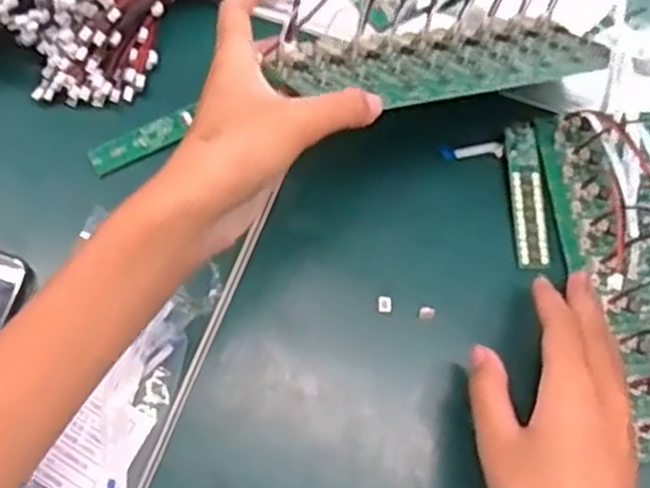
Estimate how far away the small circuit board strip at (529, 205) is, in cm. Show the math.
Endpoints: (518, 123), (535, 271)
Real size ≈ 8.4 cm
Apparent size = sqrt((535 - 518)^2 + (271 - 123)^2) = 149 px
Focal length ≈ 770 px
Depth = focal length * real size / apparent size = 770 * 8.4 / 149 = 43.4 cm
